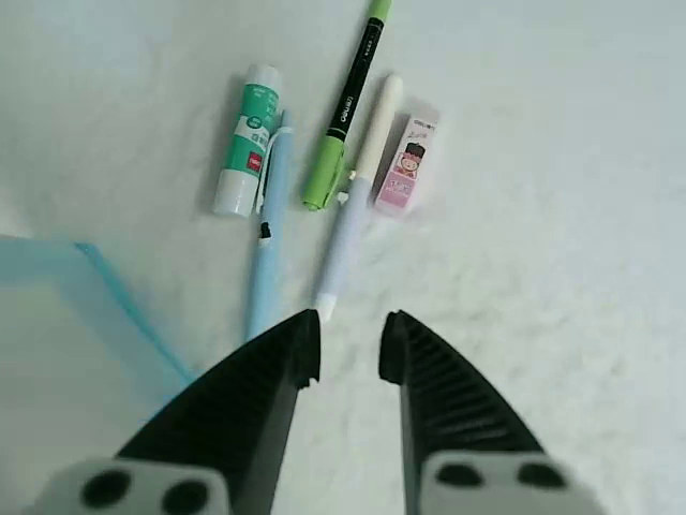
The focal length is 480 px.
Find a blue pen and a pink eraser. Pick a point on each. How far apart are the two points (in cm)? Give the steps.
Blue pen: pixel (263, 300), depth ≈ 28.2 cm
Pink eraser: pixel (401, 179), depth ≈ 29.5 cm
Gap in the image plane ≈ 11.0 cm
Depth gap = 29.5 - 28.2 = 1.3 cm
Straight-line distance = √(gap in the image plane² + depth gap²) = √(11.0² + 1.3²) = 11.1 cm
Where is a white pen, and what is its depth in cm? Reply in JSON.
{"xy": [344, 240], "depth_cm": 28.8}
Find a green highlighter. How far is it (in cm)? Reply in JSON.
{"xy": [329, 166], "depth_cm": 29.2}
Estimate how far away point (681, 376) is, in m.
0.285
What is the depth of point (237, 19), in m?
0.319
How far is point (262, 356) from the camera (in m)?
0.119
